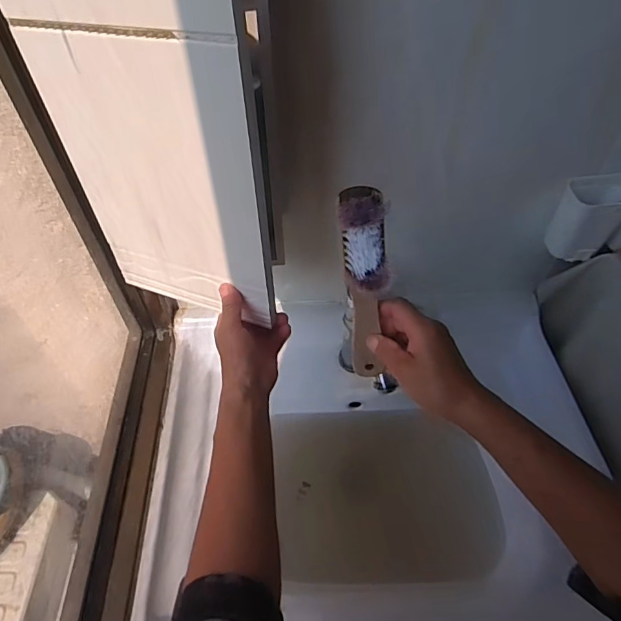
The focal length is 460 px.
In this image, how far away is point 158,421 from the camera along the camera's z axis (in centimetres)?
67.7

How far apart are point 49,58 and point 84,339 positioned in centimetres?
63.5

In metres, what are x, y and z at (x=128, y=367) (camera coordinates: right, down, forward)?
(-0.290, 0.089, 0.701)

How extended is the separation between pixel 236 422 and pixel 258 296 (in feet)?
0.416

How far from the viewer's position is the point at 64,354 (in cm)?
89.5

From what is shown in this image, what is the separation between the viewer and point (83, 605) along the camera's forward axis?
20.05 inches

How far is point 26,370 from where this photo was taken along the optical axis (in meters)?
0.964

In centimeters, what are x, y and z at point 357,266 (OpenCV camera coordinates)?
(3.9, -3.9, 40.3)

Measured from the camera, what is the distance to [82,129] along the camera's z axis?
37.9 centimetres

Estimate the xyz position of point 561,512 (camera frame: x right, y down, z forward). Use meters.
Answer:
(0.190, 0.153, 0.381)

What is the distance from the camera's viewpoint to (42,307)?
77.9 cm

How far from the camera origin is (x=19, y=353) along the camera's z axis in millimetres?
906

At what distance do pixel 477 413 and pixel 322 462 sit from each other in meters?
0.490

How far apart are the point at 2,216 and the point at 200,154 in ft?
1.473

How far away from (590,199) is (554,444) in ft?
1.205

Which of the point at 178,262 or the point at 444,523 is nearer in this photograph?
the point at 178,262

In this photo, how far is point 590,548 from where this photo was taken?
372mm

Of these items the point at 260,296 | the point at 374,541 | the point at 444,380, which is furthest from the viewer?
the point at 374,541

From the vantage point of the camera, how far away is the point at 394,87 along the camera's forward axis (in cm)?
50.5

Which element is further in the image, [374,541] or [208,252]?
[374,541]

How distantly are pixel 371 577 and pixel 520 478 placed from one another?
50.3 cm

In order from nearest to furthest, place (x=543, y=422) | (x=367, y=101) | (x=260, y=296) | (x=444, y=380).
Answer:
(x=444, y=380)
(x=260, y=296)
(x=367, y=101)
(x=543, y=422)

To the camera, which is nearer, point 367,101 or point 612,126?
point 367,101
